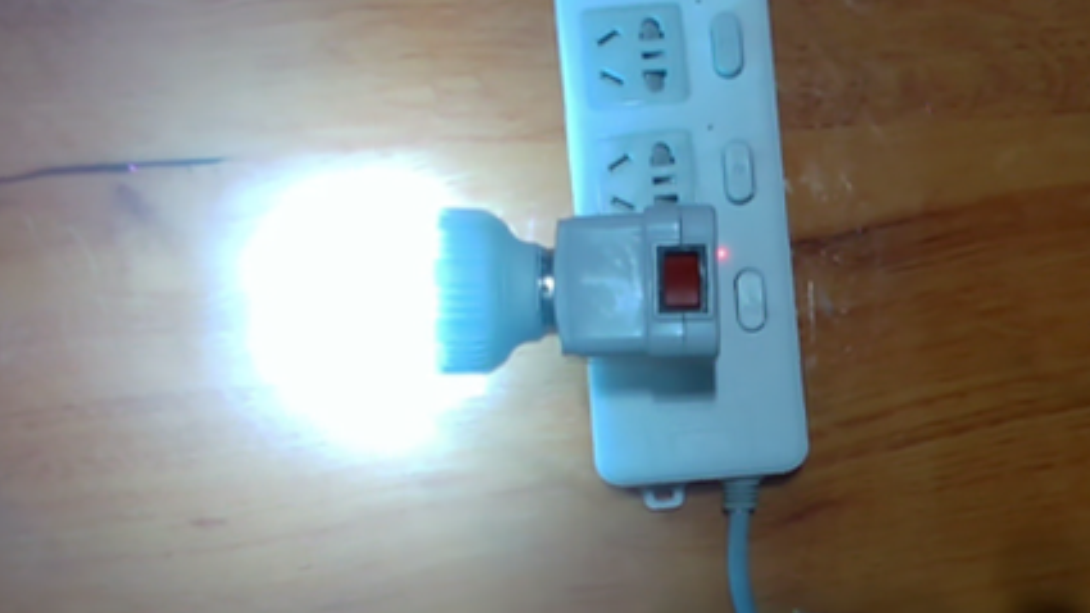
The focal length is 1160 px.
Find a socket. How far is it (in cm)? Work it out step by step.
Location: (629, 34)
Opposite edges: (586, 60), (684, 52)
Size in the image = √((684 − 586)² + (60 − 52)²) = 98 px
Physical size ≈ 3.2 cm
Depth = focal length × physical size / size in the image = 1160 × 3.2 / 98 = 37.9 cm
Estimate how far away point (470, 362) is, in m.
0.331
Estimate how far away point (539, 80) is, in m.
0.414
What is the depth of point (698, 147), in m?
0.380
